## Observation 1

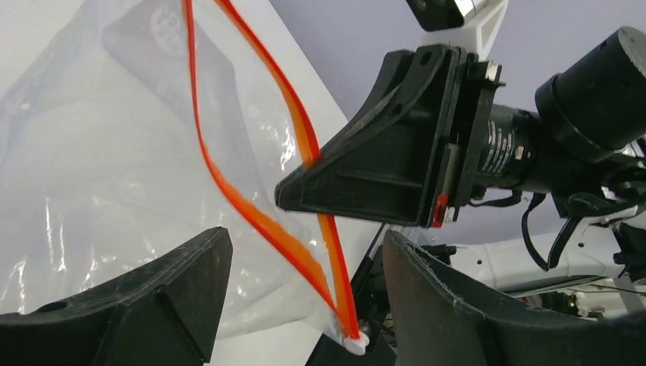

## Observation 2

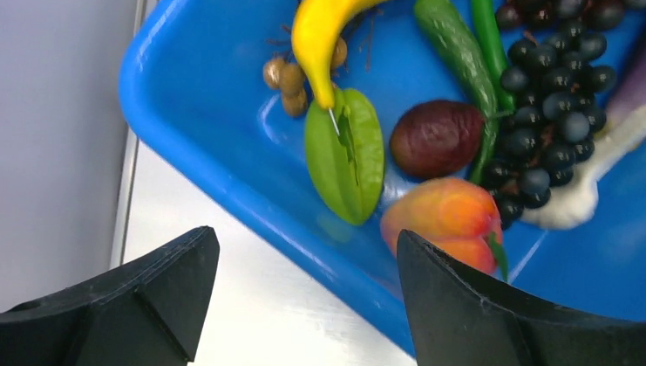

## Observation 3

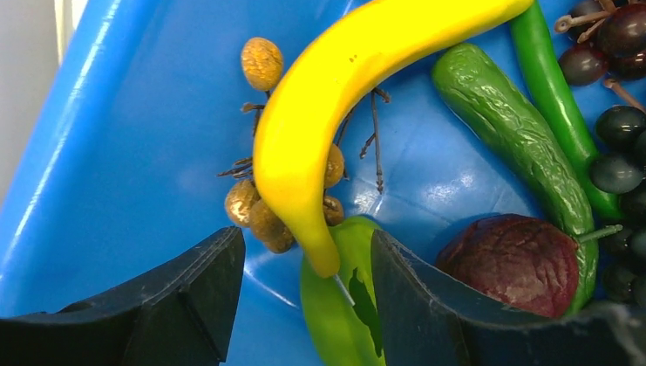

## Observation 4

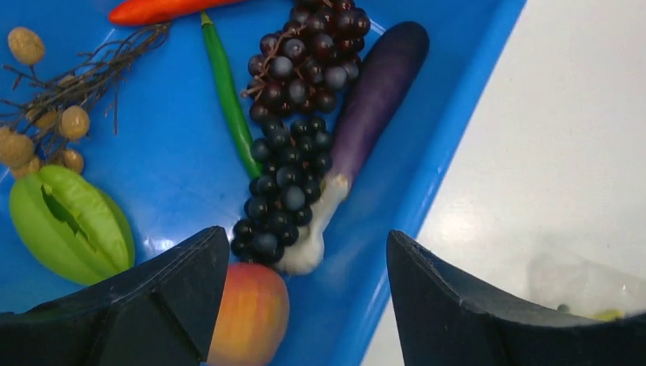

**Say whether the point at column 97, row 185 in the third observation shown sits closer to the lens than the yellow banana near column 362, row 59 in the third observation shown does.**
yep

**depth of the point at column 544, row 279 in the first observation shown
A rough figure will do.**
19 inches

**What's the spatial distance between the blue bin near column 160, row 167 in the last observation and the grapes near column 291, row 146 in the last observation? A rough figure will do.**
4 inches

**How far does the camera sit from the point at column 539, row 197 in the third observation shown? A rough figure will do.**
7 inches

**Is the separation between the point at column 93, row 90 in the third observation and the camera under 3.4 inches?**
nope

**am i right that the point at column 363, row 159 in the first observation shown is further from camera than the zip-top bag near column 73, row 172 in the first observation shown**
nope

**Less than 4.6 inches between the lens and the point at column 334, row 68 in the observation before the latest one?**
nope

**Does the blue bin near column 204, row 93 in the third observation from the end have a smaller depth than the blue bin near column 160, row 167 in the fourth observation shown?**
yep

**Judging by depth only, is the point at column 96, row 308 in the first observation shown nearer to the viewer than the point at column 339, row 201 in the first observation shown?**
yep

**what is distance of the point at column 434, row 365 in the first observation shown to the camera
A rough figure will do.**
3 inches

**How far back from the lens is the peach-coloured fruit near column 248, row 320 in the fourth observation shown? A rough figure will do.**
9 inches

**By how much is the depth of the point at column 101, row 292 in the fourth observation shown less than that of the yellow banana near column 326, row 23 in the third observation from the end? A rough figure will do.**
6 inches

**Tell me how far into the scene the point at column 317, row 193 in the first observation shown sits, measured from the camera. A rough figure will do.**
8 inches

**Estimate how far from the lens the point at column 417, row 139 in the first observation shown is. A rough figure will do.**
8 inches

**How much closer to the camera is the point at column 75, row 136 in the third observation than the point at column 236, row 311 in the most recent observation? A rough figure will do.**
5 inches

